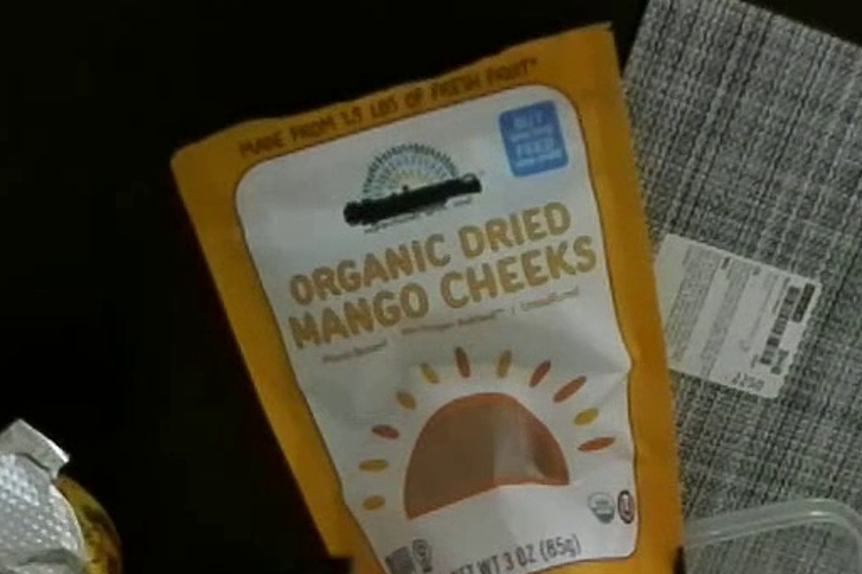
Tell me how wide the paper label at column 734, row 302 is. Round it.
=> 5cm
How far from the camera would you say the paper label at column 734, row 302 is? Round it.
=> 43cm
